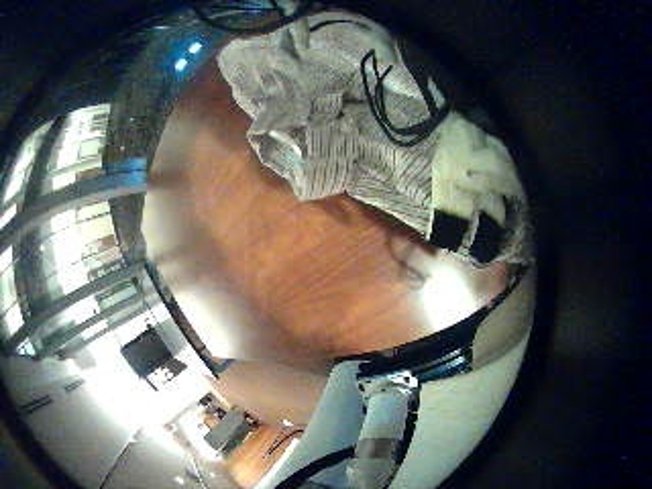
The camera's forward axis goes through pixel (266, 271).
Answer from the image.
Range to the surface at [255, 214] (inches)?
approx. 7.9 in
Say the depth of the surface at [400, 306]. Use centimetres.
approx. 13.5 cm
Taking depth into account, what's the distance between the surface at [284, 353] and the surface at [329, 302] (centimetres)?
approx. 15.9 cm
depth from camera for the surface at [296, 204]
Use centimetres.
approx. 16.5 cm
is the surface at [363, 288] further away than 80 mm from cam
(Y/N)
Y
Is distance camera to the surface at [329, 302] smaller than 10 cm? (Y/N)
N
